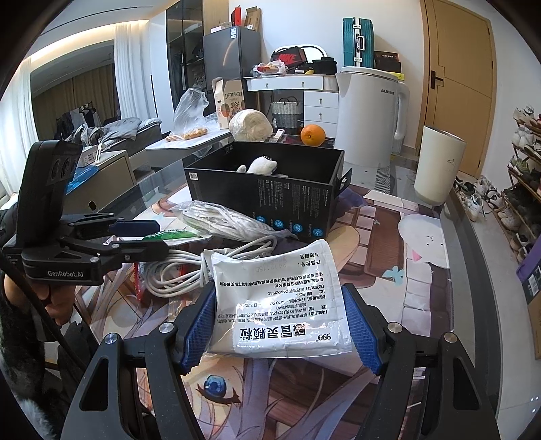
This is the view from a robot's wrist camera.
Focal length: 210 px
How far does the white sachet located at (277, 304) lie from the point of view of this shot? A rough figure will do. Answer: It's roughly 11 centimeters from the lens.
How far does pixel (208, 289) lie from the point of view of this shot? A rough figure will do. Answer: It's roughly 11 centimeters from the lens.
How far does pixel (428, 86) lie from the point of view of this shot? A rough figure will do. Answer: It's roughly 132 centimeters from the lens.
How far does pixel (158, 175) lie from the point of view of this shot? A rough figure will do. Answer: It's roughly 43 centimeters from the lens.
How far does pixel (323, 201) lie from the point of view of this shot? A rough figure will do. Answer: It's roughly 19 centimeters from the lens.
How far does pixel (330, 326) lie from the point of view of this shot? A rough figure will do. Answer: It's roughly 10 centimeters from the lens.
